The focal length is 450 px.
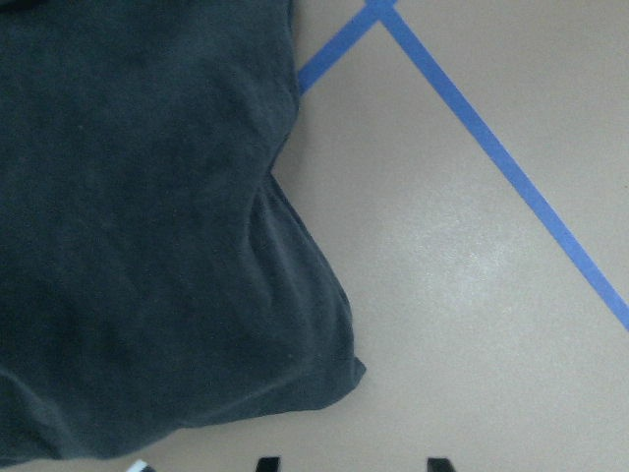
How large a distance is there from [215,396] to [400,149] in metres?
0.159

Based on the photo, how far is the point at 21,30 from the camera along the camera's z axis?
0.199 metres

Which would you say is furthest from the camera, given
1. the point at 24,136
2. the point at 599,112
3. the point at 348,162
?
the point at 599,112

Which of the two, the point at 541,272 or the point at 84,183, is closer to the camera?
the point at 84,183

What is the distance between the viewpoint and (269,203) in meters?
0.229

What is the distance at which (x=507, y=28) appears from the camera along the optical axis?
24.9cm

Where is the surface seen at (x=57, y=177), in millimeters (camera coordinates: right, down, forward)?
(-115, -25, 202)

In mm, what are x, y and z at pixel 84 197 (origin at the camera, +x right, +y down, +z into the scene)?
(-104, -17, 203)

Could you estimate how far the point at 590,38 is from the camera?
25.8cm

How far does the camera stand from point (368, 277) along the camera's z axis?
254mm

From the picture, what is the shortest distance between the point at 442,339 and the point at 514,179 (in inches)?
4.01

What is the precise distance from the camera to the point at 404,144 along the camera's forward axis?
0.248 m

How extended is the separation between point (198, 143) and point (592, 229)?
9.22 inches

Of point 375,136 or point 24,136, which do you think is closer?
point 24,136

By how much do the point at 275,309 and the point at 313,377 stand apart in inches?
1.98

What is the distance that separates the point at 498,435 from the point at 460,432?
27mm

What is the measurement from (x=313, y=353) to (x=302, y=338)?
0.045ft

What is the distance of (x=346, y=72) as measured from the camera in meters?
0.238

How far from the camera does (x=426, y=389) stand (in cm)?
26.9

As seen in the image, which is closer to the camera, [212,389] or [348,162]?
[212,389]

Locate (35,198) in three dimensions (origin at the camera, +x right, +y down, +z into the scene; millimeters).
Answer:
(-125, -16, 203)

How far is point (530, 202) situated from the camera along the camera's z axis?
26.5cm

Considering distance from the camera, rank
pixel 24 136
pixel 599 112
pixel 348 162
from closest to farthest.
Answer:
pixel 24 136, pixel 348 162, pixel 599 112
